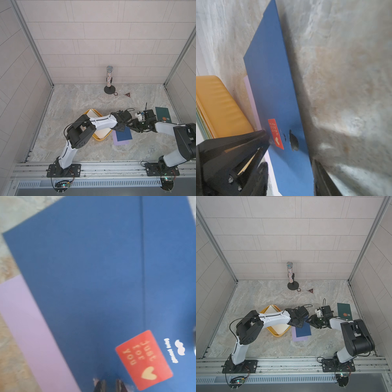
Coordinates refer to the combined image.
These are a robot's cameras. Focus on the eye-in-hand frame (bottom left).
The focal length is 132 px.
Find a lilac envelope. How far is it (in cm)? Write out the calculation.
Position in the image: (25, 313)
Edges: (26, 360), (56, 344)
Apparent size = sqrt((56 - 26)^2 + (360 - 344)^2) = 34 px
Physical size: about 2.4 cm
Distance = focal length * physical size / apparent size = 132 * 2.4 / 34 = 9.3 cm
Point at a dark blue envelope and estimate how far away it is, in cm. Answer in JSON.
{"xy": [90, 279], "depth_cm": 8.8}
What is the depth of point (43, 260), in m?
0.087
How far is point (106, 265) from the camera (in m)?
0.087
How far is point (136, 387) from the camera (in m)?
0.097
